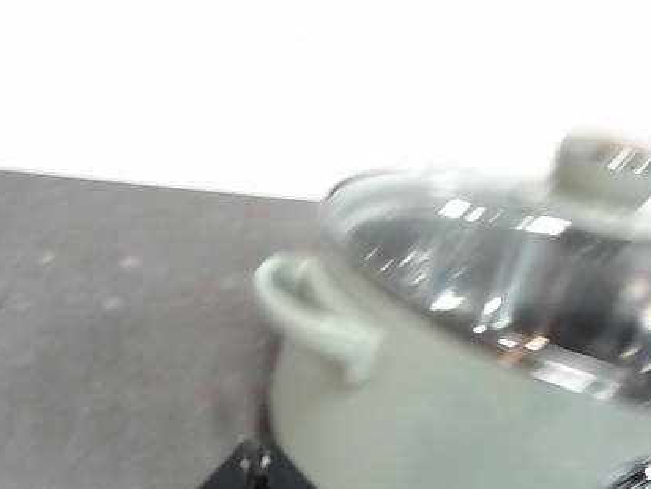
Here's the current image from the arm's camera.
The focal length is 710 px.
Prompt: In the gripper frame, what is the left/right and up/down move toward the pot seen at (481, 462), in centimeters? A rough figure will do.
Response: It's 8 centimeters right and 7 centimeters down in the gripper's frame.

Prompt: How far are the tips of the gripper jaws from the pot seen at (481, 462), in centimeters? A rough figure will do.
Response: Looks like 16 centimeters.

